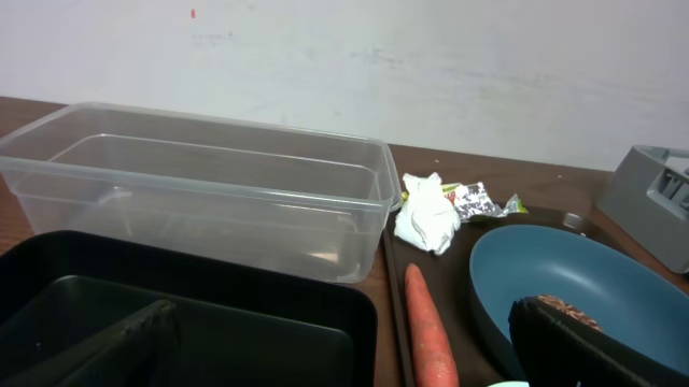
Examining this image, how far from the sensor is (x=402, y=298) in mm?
318

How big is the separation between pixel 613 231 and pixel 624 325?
211 mm

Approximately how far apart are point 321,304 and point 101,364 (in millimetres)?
211

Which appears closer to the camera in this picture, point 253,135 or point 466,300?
point 466,300

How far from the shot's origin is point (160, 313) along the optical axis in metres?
0.086

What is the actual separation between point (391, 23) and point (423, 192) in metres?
0.273

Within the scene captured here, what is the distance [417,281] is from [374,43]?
383 millimetres

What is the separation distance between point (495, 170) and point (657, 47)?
0.314 m

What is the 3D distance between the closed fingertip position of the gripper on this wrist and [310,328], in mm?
197

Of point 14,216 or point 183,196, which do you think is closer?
point 183,196

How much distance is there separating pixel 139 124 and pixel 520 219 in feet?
1.553

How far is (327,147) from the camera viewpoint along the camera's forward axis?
379 mm

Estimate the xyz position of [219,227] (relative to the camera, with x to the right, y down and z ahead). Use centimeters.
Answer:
(-10.3, 2.7, 28.0)

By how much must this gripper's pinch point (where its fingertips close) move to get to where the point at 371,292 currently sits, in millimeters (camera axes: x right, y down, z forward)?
(24, 57, 225)

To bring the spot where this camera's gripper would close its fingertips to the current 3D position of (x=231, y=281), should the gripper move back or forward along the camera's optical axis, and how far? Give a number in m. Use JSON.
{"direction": "forward", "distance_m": 0.175}

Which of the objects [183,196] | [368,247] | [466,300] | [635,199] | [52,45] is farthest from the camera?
[52,45]

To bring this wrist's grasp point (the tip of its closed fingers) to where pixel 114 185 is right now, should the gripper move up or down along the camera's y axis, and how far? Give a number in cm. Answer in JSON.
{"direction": "up", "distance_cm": 4.0}

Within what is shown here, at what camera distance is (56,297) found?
0.265m

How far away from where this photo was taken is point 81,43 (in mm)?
526

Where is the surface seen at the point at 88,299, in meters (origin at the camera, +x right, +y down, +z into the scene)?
(-0.200, 0.082, 0.268)

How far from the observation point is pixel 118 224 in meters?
0.279

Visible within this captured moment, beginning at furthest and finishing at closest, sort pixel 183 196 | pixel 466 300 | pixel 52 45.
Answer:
pixel 52 45 > pixel 466 300 > pixel 183 196

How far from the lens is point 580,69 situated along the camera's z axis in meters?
0.569

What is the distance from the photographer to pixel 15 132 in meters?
0.282

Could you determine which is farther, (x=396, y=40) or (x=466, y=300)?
(x=396, y=40)

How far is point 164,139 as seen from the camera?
372 millimetres

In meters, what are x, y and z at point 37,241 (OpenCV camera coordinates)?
(-0.226, 0.035, 0.253)
